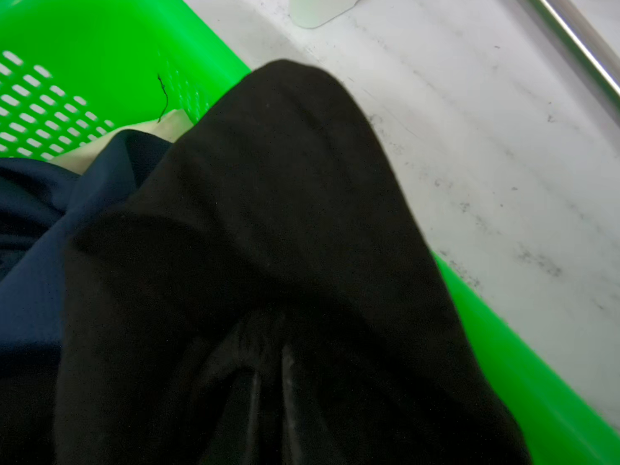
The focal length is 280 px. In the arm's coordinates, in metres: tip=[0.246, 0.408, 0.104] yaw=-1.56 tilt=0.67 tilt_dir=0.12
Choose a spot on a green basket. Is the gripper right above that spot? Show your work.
Green basket: pixel (42, 64)
Going straight down, the gripper lands at: (271, 363)
Error right in the picture ≈ -0.121 m
Error up in the picture ≈ 0.124 m
Picture right, in the arm's axes = (cos(yaw), sin(yaw)) = (cos(-1.56), sin(-1.56)) = (0.011, -1.000)
Picture up, in the arm's axes = (-sin(yaw), cos(yaw)) = (1.000, 0.011)
Move = error right × picture right + error up × picture up = -0.121 × (0.011, -1.000) + 0.124 × (1.000, 0.011) = (0.123, 0.122) m
Target = tip + move = (0.246, 0.408) + (0.123, 0.122) = (0.369, 0.530) m
Length of the move = √(0.123² + 0.122²) = 0.173 m
Lined up (within 0.02 m)? 0.173 ≥ 0.02, so no
